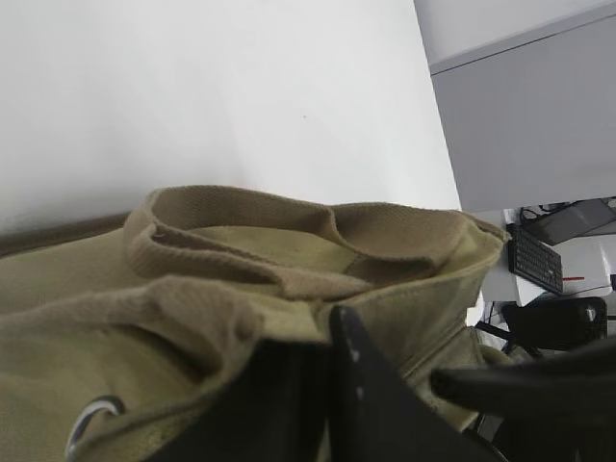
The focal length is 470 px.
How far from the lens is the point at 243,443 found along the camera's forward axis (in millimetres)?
64

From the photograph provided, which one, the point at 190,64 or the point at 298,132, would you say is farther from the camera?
the point at 298,132

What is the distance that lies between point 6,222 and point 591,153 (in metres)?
1.425

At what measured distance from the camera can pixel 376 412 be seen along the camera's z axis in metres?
0.073

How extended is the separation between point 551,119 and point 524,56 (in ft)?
0.713

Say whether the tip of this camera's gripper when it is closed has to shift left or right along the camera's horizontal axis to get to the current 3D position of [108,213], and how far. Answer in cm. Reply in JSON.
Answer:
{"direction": "left", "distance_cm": 12.5}

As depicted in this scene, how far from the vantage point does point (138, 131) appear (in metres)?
0.313

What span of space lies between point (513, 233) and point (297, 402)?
1620 millimetres

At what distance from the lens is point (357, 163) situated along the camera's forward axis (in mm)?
512

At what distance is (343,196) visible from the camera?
48.3cm

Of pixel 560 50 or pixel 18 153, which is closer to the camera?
pixel 18 153

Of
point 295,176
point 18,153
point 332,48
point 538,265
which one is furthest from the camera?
point 538,265

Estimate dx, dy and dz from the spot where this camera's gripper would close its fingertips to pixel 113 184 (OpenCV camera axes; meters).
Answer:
(-0.124, -0.054, 0.176)

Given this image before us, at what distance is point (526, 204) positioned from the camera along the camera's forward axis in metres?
1.427

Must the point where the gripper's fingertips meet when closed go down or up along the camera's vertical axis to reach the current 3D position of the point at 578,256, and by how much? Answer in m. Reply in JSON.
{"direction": "down", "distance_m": 0.141}

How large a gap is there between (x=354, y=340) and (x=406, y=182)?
1.677 ft

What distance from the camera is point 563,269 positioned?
208.7 centimetres

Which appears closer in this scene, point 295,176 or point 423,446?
point 423,446

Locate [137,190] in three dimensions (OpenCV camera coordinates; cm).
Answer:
(-11.0, -1.6, 30.8)

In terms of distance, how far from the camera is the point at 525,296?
1.605 meters

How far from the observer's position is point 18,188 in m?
0.253

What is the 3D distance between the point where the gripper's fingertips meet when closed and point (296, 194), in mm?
314

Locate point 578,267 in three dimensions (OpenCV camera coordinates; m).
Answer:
(1.164, 0.223, 2.052)

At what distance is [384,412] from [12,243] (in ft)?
0.795

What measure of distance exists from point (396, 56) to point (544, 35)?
102.4 cm

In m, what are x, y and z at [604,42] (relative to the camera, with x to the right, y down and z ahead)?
(0.797, -0.462, 1.280)

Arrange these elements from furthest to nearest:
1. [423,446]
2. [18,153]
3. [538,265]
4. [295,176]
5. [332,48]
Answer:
[538,265], [332,48], [295,176], [18,153], [423,446]
